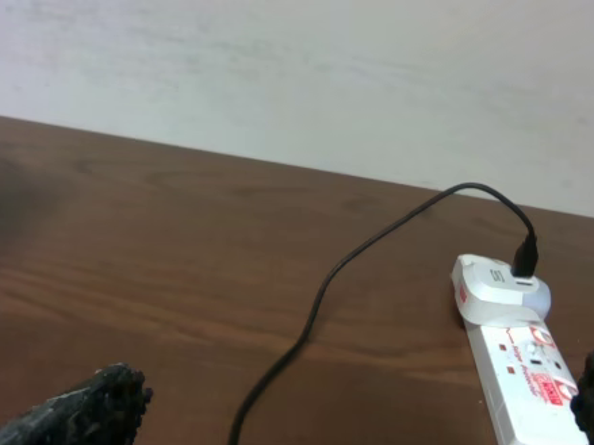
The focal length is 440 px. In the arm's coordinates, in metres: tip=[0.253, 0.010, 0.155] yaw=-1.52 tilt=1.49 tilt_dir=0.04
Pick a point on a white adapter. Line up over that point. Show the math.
White adapter: at (504, 302)
Spot straight below the gripper: below the image
Gap right in the image ≈ 0.136 m
Gap up in the image ≈ 0.205 m
Image right, in the arm's axes = (cos(yaw), sin(yaw)) = (cos(-1.52), sin(-1.52)) = (0.051, -0.999)
Image up, in the arm's axes = (-sin(yaw), cos(yaw)) = (0.999, 0.051)
Move = gap right × image right + gap up × image up = 0.136 × (0.051, -0.999) + 0.205 × (0.999, 0.051) = (0.212, -0.125) m
Target = tip + move = (0.253, 0.010) + (0.212, -0.125) = (0.465, -0.115) m
Length of the move = √(0.212² + (-0.125)²) = 0.246 m
Lined up before moving (within 0.02 m)? 0.246 ≥ 0.02, so no
